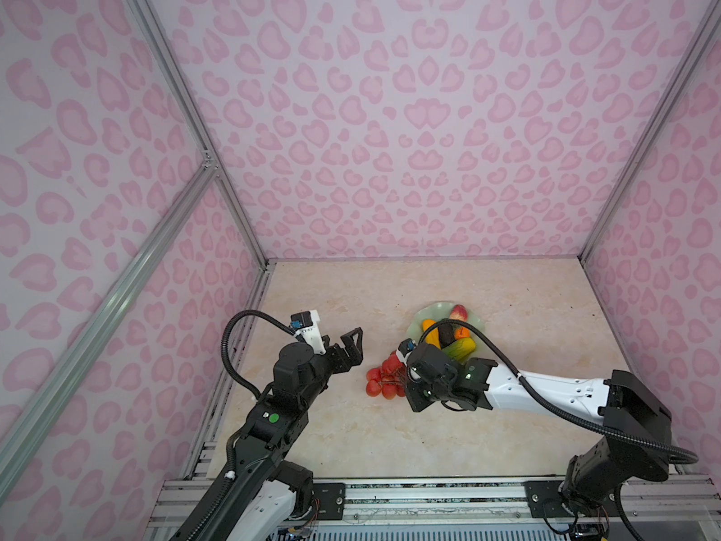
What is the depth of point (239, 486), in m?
0.468
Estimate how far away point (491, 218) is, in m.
1.141
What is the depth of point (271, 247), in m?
1.225
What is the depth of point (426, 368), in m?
0.630
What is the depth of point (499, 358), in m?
0.586
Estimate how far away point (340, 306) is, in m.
1.100
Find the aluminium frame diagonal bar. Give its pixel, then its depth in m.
(207, 169), 0.914 m
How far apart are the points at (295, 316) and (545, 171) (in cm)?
83.3
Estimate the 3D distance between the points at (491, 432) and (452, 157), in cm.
75.8
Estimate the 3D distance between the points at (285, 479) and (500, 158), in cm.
96.3
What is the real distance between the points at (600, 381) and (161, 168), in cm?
98.3
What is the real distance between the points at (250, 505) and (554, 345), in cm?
85.5
